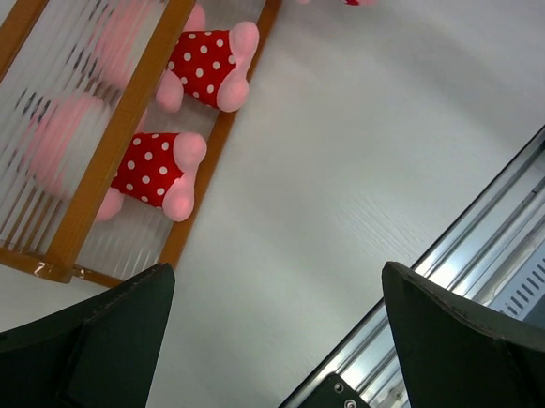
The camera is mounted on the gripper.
<question>Is the toy @ (209, 61) on the left or right of the gripper as seen in the photo?
(1) left
(2) right</question>
<answer>(1) left</answer>
<question>Along the line the hand is pointing, how far ahead of the fingertips does the toy @ (209, 61) lie?
(1) 181 millimetres
(2) 310 millimetres</question>
<answer>(2) 310 millimetres</answer>
